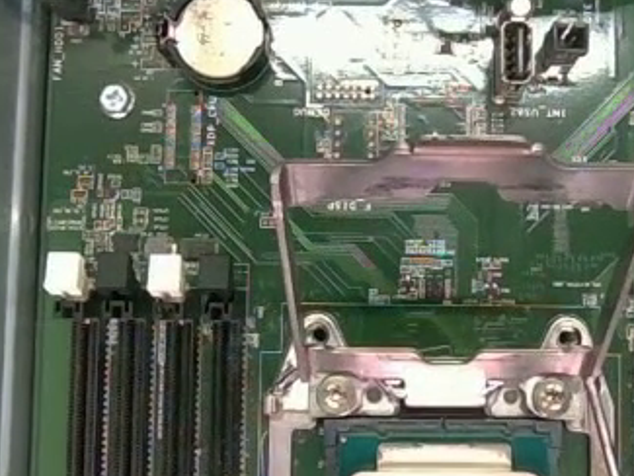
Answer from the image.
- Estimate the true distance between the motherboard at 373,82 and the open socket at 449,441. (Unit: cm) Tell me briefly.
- Best guess: 8.2 cm.
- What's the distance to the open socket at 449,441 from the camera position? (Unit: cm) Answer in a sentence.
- Its depth is about 16.3 cm.
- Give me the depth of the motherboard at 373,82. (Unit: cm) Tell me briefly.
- Roughly 17.8 cm from the viewpoint.
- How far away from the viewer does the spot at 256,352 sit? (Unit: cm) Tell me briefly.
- About 17.5 cm.
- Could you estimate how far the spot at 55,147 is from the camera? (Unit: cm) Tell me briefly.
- Roughly 18.4 cm.
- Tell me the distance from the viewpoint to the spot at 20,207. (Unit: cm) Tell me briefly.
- About 17.8 cm from the camera.
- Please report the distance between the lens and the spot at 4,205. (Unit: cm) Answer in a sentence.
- The camera is 17.4 cm from the spot at 4,205.
